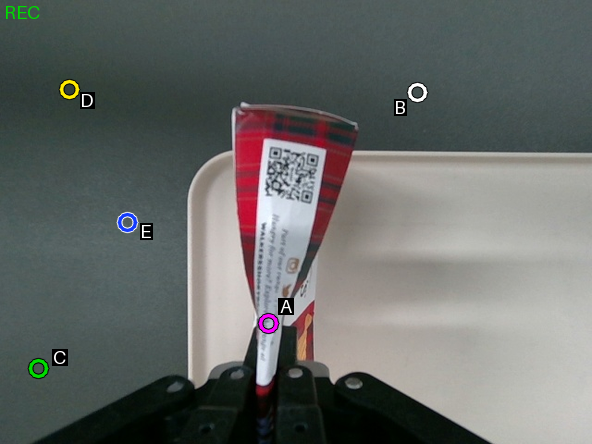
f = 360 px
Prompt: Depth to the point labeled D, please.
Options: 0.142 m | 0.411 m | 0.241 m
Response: 0.241 m

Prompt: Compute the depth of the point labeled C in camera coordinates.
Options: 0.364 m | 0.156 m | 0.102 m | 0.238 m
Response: 0.238 m

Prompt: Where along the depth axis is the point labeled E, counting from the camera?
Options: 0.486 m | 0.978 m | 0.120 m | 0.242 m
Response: 0.242 m

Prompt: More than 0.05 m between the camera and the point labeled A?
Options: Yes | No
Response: Yes

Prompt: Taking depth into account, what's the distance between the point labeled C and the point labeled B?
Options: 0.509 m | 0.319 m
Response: 0.319 m

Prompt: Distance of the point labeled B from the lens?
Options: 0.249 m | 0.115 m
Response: 0.249 m

